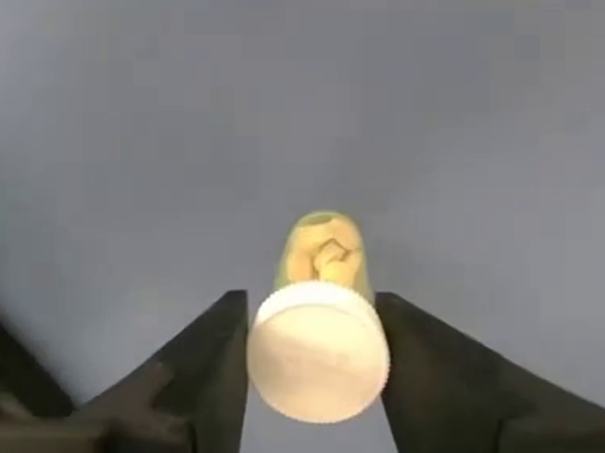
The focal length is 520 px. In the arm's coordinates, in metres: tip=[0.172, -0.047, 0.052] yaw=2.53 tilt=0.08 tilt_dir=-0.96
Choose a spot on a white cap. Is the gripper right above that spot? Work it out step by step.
White cap: pixel (318, 360)
Spot straight below the gripper: (312, 313)
Error right in the image ≈ 0.001 m
Error up in the image ≈ 0.002 m
Image right, in the arm's axes = (cos(yaw), sin(yaw)) = (cos(2.53), sin(2.53)) = (-0.819, 0.574)
Image up, in the arm's axes = (-sin(yaw), cos(yaw)) = (-0.574, -0.819)
Move = error right · image right + error up · image up = 0.001 · (-0.819, 0.574) + 0.002 · (-0.574, -0.819) = (-0.002, -0.001) m
Goal = tip + move = (0.172, -0.047) + (-0.002, -0.001) = (0.170, -0.048) m
Distance to move = √((-0.002)² + (-0.001)²) = 0.002 m
Lined up (within 0.02 m)? 0.002 < 0.02, so yes
